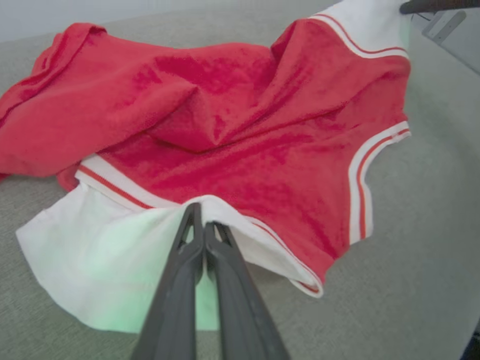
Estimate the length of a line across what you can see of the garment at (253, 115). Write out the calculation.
Real span: about 29.2 cm
Opposite edges: (47, 49), (375, 154)
Span in pixels = sqrt((375 - 47)^2 + (154 - 49)^2) = 344 px
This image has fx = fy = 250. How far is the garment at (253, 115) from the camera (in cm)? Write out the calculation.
Depth = focal length * real span / span in pixels = 250 * 29.2 / 344 = 21.2 cm
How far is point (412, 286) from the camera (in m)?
0.179
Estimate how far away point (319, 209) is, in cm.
17.7
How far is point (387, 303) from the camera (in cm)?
16.9
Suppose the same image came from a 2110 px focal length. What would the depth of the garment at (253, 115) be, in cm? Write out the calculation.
Depth = focal length * real span / span in pixels = 2110 * 29.2 / 344 = 179.1 cm
